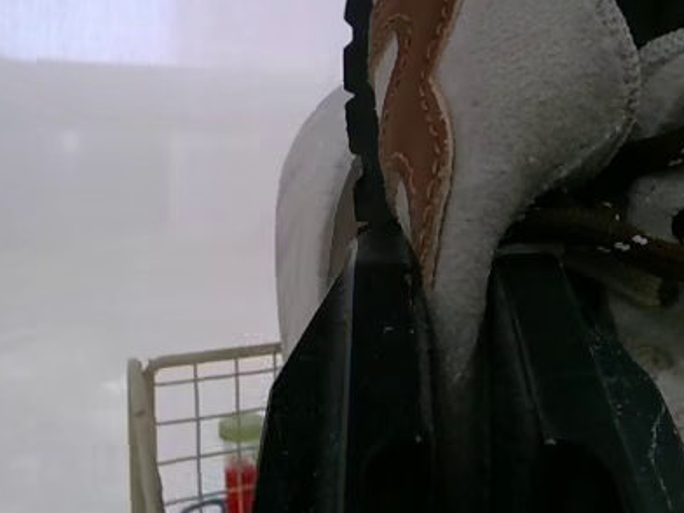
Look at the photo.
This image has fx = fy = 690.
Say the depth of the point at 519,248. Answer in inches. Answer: Roughly 2.9 inches from the viewpoint.
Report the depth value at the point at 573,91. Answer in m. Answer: I'd say 0.065 meters.
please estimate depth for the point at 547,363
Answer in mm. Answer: I'd estimate 63 millimeters.
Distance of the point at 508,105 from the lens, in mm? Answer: Looks like 68 millimeters.
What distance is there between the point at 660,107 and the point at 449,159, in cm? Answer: Roughly 2.5 centimeters in a straight line.
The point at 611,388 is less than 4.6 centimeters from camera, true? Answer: Nope.
